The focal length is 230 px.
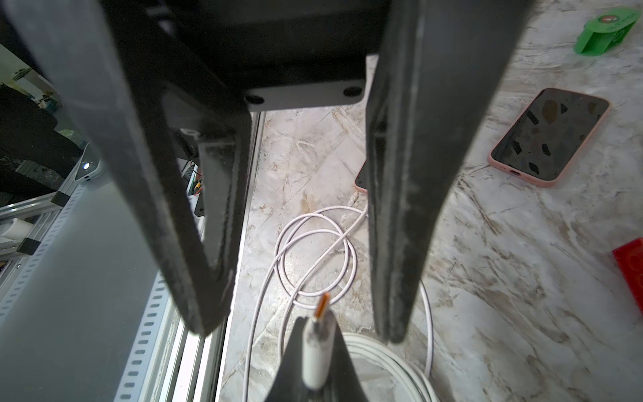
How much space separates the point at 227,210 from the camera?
0.079 m

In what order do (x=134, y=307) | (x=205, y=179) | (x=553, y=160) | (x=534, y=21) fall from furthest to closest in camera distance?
(x=534, y=21), (x=134, y=307), (x=553, y=160), (x=205, y=179)

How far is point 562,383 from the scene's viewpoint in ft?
0.615

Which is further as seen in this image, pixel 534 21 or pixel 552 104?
pixel 534 21

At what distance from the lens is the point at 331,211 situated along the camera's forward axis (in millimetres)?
333

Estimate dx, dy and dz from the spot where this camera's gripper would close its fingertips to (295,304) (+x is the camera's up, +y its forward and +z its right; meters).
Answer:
(-0.070, 0.183, -0.028)

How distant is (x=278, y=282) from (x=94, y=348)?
29.6 centimetres

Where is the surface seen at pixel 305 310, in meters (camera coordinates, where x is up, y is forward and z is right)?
(-0.126, 0.274, -0.014)

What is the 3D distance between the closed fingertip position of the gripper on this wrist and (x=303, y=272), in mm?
208

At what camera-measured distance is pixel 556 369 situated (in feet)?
0.631

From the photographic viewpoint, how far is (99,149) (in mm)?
46

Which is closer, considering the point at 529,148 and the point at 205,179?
the point at 205,179

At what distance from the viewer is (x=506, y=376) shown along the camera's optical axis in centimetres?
19.8

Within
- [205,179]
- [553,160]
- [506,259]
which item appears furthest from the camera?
[553,160]

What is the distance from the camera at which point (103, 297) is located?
37.5 centimetres

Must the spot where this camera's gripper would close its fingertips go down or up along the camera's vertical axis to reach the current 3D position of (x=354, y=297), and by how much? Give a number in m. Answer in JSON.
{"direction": "down", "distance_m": 0.057}

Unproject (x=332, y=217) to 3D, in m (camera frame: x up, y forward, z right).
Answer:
(-0.024, 0.328, 0.022)

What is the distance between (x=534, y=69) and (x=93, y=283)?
2.656ft

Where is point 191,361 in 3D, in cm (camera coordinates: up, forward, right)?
(-18.8, 28.1, -15.7)

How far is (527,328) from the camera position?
0.210m

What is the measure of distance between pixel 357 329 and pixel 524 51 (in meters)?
0.497

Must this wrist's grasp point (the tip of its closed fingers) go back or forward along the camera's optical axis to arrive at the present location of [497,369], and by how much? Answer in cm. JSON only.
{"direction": "forward", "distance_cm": 10.7}

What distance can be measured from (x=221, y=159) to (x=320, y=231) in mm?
243

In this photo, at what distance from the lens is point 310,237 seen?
322mm

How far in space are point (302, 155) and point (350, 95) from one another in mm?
322

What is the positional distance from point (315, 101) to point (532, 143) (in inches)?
13.19

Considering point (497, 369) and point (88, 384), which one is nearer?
point (497, 369)
